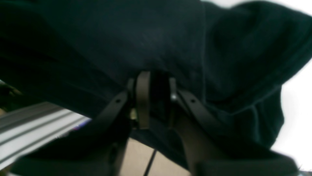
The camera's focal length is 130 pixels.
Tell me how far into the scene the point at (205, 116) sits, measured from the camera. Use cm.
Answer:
Roughly 7.0 cm.
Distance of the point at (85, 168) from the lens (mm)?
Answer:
40 mm from the camera.
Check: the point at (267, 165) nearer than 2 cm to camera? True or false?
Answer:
false
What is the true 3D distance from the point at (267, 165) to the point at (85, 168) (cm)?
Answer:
Roughly 5.5 cm in a straight line.
